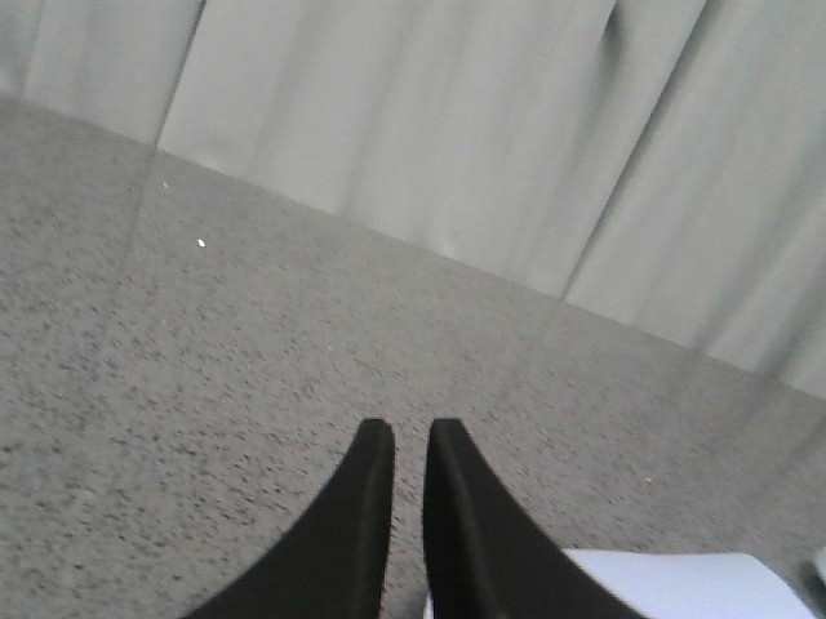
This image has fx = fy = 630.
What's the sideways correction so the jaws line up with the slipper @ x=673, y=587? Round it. Right: 9 centimetres.
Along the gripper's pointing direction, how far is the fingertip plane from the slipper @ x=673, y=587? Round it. About 7 centimetres.
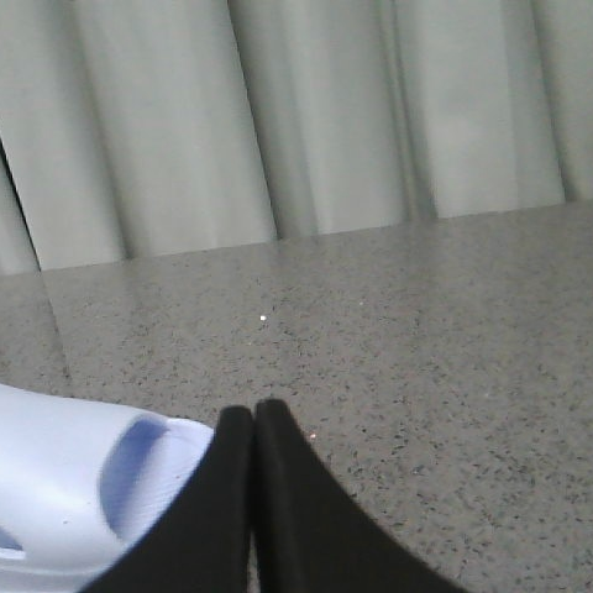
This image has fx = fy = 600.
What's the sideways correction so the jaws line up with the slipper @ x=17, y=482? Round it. Left: 9 centimetres.
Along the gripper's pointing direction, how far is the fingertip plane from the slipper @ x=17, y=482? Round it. About 9 centimetres.
